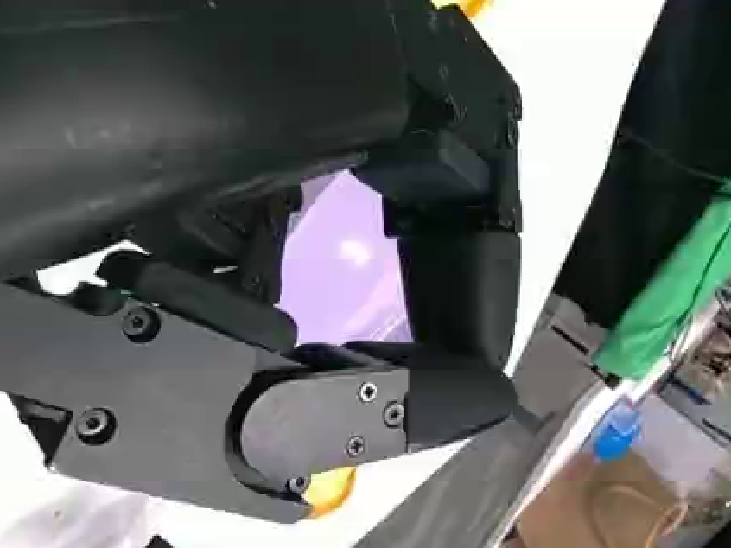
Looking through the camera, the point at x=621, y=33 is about 486 millimetres away.
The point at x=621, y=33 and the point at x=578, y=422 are 818 millimetres apart.
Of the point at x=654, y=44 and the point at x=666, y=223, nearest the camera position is the point at x=654, y=44.
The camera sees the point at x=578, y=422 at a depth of 1153 millimetres.
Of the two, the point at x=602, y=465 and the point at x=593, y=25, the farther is the point at x=602, y=465.
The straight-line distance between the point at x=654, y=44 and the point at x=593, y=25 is 302 millimetres.
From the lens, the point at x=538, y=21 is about 391 millimetres away.
